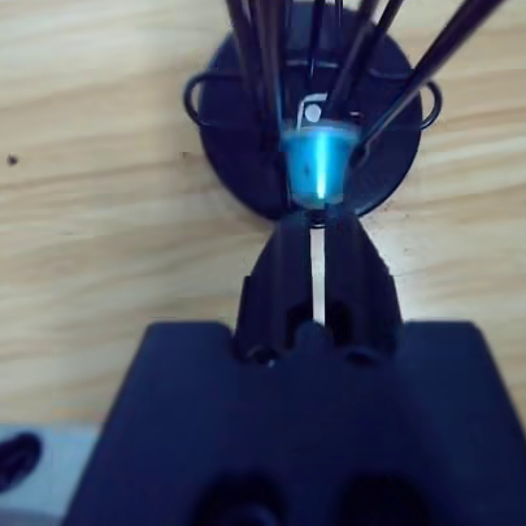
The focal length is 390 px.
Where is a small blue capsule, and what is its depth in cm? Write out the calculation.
Pixel: (318, 162)
Opposite edges: (287, 170), (348, 161)
Apparent span = √((348 − 287)² + (170 − 161)²) = 62 px
Real span ≈ 2.6 cm
Depth = focal length × real span ÷ apparent span = 390 × 2.6 ÷ 62 = 16.4 cm
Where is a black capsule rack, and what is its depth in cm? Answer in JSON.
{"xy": [237, 143], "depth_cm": 18.8}
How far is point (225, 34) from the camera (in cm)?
19.4
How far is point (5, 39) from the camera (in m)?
0.19
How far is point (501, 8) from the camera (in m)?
0.20
